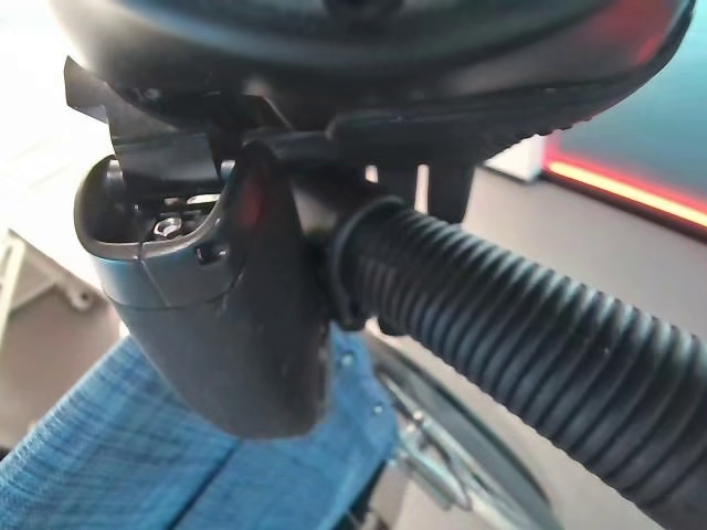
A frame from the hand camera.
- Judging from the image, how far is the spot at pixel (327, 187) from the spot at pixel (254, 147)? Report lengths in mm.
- approximately 21 mm
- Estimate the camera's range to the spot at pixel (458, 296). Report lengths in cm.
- approximately 6.2 cm
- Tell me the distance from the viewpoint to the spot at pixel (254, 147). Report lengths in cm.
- approximately 6.1 cm
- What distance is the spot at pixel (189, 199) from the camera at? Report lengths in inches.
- approximately 2.4 in
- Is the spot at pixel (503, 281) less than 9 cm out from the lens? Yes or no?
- yes
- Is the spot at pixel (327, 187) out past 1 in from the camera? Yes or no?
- yes
